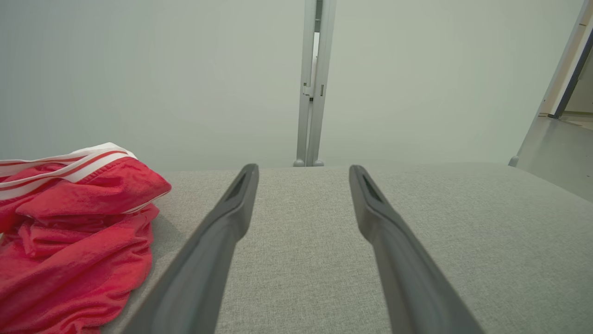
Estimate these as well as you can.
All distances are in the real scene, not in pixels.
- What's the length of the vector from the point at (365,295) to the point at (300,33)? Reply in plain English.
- A straight line from the point at (365,295) to the point at (300,33) would be 641 millimetres long.
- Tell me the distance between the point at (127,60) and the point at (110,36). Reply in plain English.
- Measured point to point, the point at (127,60) and the point at (110,36) are 64 millimetres apart.
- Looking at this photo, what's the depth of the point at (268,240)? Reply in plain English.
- The z-distance from the camera to the point at (268,240) is 282 millimetres.
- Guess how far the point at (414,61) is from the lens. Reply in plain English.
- The point at (414,61) sits 719 millimetres from the camera.
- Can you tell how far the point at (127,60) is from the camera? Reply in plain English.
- In this image, the depth of the point at (127,60) is roughly 584 millimetres.
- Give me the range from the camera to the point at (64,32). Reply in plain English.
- Seen from the camera, the point at (64,32) lies at a depth of 529 millimetres.
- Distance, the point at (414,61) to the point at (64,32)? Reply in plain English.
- From the point at (414,61) to the point at (64,32) it is 981 millimetres.
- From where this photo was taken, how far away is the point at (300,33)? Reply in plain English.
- Measured from the camera, the point at (300,33) is 633 millimetres away.
